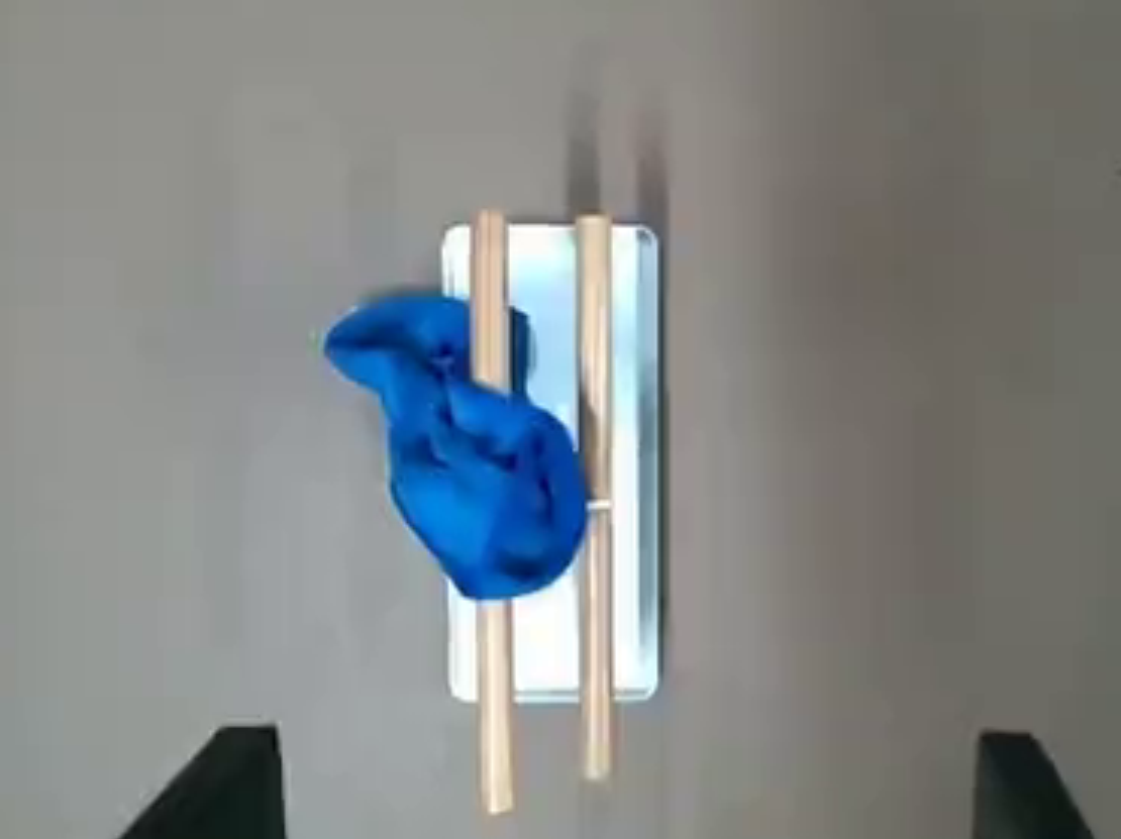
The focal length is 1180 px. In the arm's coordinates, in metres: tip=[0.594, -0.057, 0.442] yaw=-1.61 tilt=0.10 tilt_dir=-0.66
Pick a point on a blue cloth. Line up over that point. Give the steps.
Blue cloth: at (489, 486)
Spot straight below the gripper: (646, 429)
Gap right in the picture ≈ -0.059 m
Gap up in the picture ≈ -0.006 m
Picture right, in the arm's axes = (cos(yaw), sin(yaw)) = (cos(-1.61), sin(-1.61)) = (-0.039, -0.999)
Picture up, in the arm's axes = (-sin(yaw), cos(yaw)) = (0.999, -0.039)
Move = gap right × picture right + gap up × picture up = -0.059 × (-0.039, -0.999) + (-0.006) × (0.999, -0.039) = (-0.004, 0.059) m
Goal = tip + move = (0.594, -0.057) + (-0.004, 0.059) = (0.590, 0.002) m
Length of the move = √((-0.004)² + 0.059²) = 0.059 m
Already lined up (within 0.02 m)? 0.059 ≥ 0.02, so no
